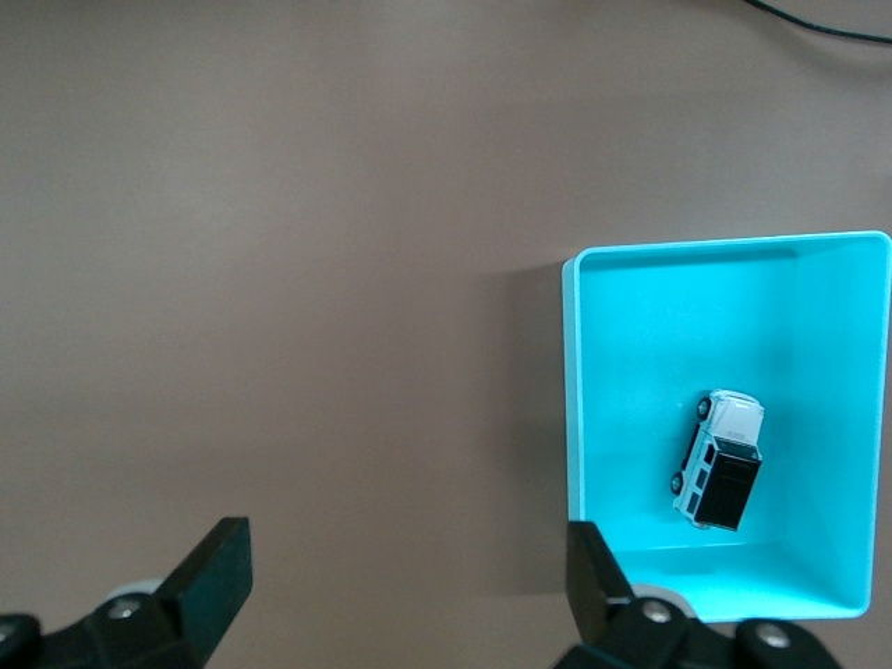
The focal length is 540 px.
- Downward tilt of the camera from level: 81°
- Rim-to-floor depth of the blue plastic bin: 9.1 centimetres
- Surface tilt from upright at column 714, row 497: 87°
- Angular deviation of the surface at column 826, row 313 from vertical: 3°
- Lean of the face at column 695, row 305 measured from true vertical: 90°
